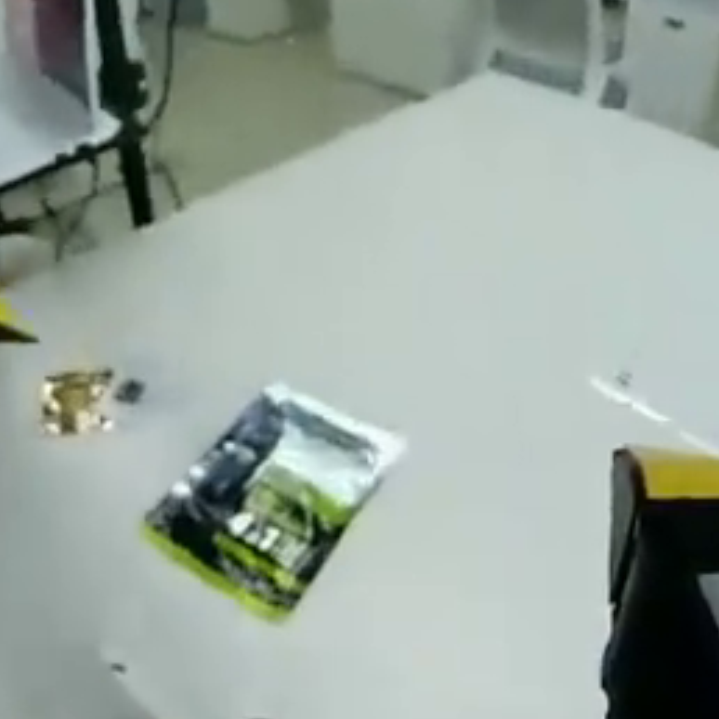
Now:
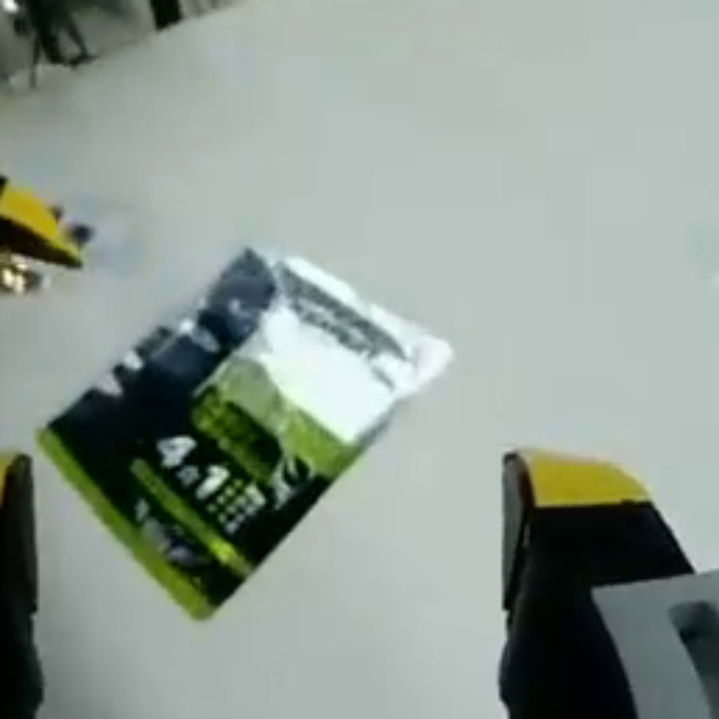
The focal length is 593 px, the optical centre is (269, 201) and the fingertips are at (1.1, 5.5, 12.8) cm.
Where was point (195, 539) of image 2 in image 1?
[266, 575]
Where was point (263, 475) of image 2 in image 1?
[301, 531]
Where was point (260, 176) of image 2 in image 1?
[259, 339]
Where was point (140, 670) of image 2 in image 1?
[245, 663]
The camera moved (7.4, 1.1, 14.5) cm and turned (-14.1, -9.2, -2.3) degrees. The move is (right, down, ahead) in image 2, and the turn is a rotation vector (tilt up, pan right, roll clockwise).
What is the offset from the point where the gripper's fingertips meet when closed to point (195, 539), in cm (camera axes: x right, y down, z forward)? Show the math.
Same point in image 1: (266, 575)
Lens distortion: large, but it has little effect on this depth
Corrected for the turn = (266, 575) rotated by (14.1, 9.2, 2.3) degrees = (347, 399)
Disparity in x = 347 - 195 = 152 px
Pixels from centre = 347 - 269 = 78 px
Depth = (focal length × move right - pixels from centre × move ahead) / disparity = (593 × 7.4 - 78 × 14.5) / 152 = (4388.2 - 1131) / 152 = 3257.2 / 152 = 21.4 cm
Right of the camera ≈ -3.0 cm
Down from the camera ≈ 13.9 cm
Offset = (right, down, depth) - fingertips = (-3.0, 13.9, 21.4) - (1.1, 5.5, 12.8) = (-4.1, 8.4, 8.6) cm
Would the fingertips close on that exact spot? no
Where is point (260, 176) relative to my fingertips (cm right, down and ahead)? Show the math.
Same point in image 1: (259, 339)
Lens distortion: small
Corrected for the turn = (259, 339) rotated by (14.1, 9.2, 2.3) degrees = (352, 192)
Disparity in x = 352 - 260 = 92 px
Pixels from centre = 352 - 269 = 83 px
Depth = (focal length × move right - pixels from centre × move ahead) / disparity = (593 × 7.4 - 83 × 14.5) / 92 = (4388.2 - 1203.5) / 92 = 3184.7 / 92 = 34.6 cm
Right of the camera = (x - centre x) × depth / focal length = (260 - 269) × 34.6 / 593 = -0.5 cm
Down from the camera = (y - centre y) × depth / focal length = (176 - 201) × 34.6 / 593 = -1.5 cm
Offset = (right, down, depth) - fingertips = (-0.5, -1.5, 34.6) - (1.1, 5.5, 12.8) = (-1.6, -7.0, 21.8) cm
Would the fingertips close on that exact spot? no
